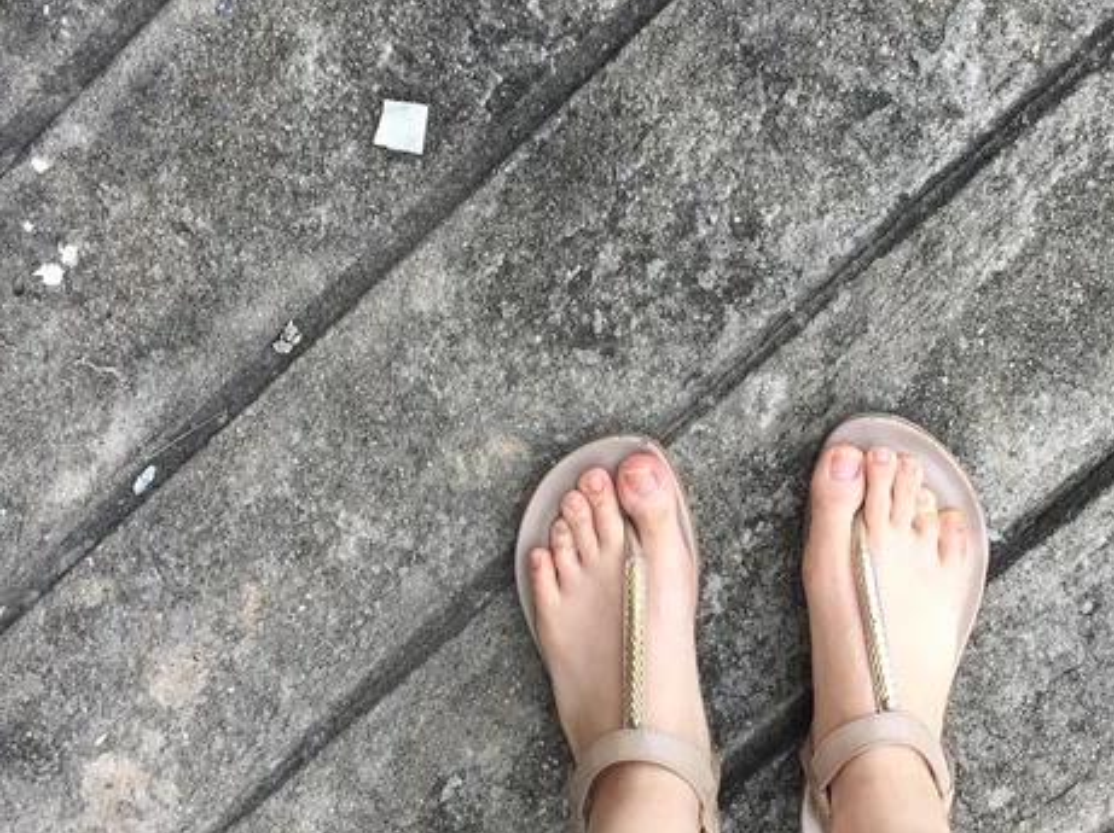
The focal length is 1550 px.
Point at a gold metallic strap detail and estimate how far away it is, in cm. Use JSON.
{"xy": [873, 619], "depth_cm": 79.6}
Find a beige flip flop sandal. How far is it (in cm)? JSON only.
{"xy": [631, 648], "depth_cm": 80.1}
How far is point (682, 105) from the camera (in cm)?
79.6
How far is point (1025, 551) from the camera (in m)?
0.81
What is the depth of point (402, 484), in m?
0.81
